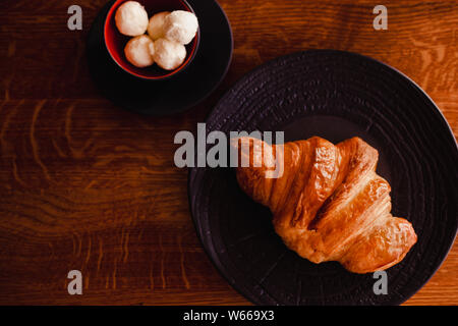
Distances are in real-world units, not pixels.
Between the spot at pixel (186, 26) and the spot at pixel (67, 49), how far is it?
4.9 inches.
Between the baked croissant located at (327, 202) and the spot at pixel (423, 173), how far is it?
3.8 inches.
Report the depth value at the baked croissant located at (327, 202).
15.2 inches.
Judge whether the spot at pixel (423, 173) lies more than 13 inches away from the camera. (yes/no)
Yes.
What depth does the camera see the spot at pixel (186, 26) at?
15.1 inches.
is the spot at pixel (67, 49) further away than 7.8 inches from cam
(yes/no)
Yes.
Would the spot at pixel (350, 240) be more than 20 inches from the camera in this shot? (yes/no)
No.
